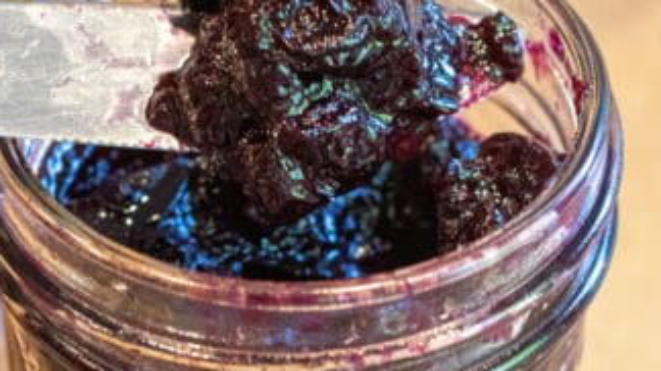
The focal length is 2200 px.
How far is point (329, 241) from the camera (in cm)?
25.8
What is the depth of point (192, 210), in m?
0.26
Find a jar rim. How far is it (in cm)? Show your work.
Pixel: (368, 282)
Edge pixels: (7, 160), (606, 123)
Size in pixels = sqrt((606 - 7)**2 + (160 - 123)**2) = 600 px
Actual size ~ 6.3 cm
Distance = focal length * actual size / size in pixels = 2200 * 6.3 / 600 = 23.1 cm
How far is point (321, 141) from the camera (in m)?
0.23
